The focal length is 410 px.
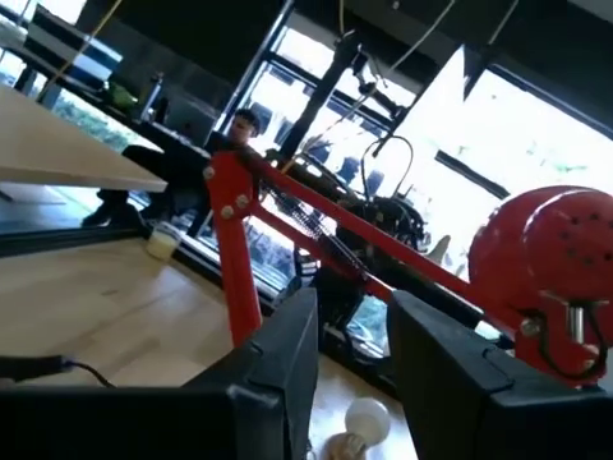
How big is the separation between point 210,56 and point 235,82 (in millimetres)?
279

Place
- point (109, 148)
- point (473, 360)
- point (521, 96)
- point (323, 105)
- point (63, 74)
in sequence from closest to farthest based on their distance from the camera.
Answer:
point (473, 360)
point (109, 148)
point (323, 105)
point (63, 74)
point (521, 96)

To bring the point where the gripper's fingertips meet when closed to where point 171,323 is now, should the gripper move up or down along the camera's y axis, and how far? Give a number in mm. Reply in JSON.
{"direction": "down", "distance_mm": 103}

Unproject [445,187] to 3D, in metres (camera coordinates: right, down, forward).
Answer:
(1.027, -0.317, 3.071)

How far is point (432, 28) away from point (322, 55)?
2.634 feet

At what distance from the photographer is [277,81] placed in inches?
125.28

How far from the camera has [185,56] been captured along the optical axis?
3.154 meters

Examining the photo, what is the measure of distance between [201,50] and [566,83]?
258.3 centimetres

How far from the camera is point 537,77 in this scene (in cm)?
275.6

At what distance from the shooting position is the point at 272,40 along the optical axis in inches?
123.14

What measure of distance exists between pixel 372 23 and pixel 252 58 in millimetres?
909

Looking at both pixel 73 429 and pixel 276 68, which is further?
pixel 276 68

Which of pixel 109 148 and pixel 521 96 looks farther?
pixel 521 96

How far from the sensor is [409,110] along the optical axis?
1107 millimetres

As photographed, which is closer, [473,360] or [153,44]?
[473,360]

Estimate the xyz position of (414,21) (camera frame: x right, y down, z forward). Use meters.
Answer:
(0.762, -1.474, 2.923)

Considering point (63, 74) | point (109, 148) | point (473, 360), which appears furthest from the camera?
point (63, 74)

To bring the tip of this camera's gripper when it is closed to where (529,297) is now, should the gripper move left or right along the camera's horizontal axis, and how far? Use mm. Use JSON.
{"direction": "right", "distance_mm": 109}

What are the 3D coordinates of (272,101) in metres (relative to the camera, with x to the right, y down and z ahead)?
(-0.262, -0.989, 3.199)

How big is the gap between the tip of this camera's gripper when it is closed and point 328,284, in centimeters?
65.8

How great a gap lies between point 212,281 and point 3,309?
1.315 feet

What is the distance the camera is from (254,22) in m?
3.085

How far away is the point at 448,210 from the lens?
10.095 feet

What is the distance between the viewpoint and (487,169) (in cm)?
302.6

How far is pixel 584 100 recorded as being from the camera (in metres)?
2.706

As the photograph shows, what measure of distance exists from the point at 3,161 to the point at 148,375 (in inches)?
14.63

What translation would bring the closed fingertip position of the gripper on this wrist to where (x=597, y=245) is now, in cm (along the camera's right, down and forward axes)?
(13.9, -1.2, 10.0)
